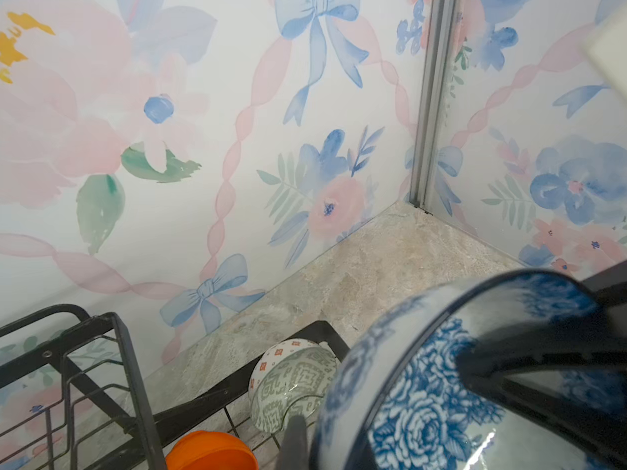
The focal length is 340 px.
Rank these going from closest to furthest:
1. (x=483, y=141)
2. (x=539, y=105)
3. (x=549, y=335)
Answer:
(x=549, y=335) → (x=539, y=105) → (x=483, y=141)

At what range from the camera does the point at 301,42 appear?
0.45 m

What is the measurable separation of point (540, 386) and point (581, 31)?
1.716 ft

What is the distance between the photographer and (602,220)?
1.697 feet

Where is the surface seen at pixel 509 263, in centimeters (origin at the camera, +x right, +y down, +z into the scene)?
(35.9, 5.0, 60.0)

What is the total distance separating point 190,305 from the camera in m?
0.51

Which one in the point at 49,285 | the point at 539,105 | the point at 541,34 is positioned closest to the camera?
the point at 49,285

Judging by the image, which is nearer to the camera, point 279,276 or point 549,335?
point 549,335

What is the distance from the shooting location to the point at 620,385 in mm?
120

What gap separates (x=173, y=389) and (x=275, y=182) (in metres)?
0.32

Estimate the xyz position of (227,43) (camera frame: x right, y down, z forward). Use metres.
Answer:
(-0.098, -0.204, 0.390)

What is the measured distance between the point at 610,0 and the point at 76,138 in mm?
635

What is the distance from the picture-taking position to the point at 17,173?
0.32 metres

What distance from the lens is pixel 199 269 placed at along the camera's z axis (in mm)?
499

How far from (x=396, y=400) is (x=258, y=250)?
1.490ft

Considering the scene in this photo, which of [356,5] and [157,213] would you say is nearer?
[157,213]

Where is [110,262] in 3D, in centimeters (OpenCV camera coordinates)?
(-24.5, 3.2, 41.2)

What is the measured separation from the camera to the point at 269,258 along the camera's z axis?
0.58 meters

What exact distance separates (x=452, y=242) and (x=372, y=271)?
17.5 cm

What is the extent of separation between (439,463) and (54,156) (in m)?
0.40

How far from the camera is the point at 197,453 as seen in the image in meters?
0.32

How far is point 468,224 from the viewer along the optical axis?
0.73m

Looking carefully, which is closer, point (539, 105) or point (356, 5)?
point (356, 5)
